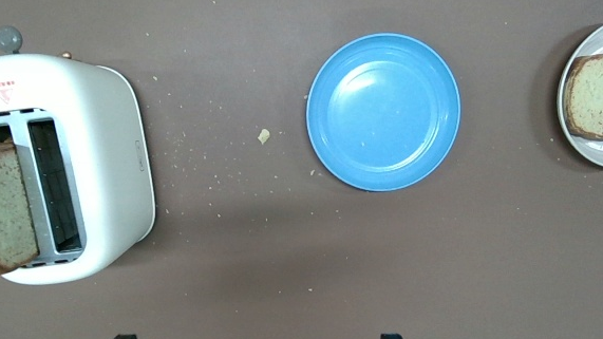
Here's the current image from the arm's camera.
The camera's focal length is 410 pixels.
Query: Tell me the width of the blue plate in the real world. [m]
Result: 0.199 m
Query: What's nearer the camera in this picture, the blue plate or the toaster?
Result: The toaster
Query: How far are the toaster at (x=68, y=112) and the blue plate at (x=384, y=105) from each other, in m?
Result: 0.368 m
